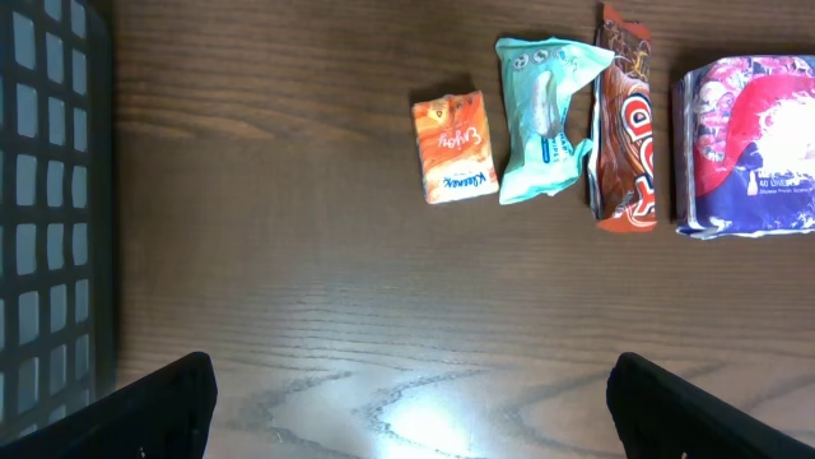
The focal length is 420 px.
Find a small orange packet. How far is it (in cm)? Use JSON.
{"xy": [460, 177], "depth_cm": 29.1}
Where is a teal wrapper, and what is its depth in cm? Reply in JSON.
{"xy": [553, 65], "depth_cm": 28.4}
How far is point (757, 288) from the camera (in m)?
0.340
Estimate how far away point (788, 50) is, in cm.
33.6
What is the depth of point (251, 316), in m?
0.321
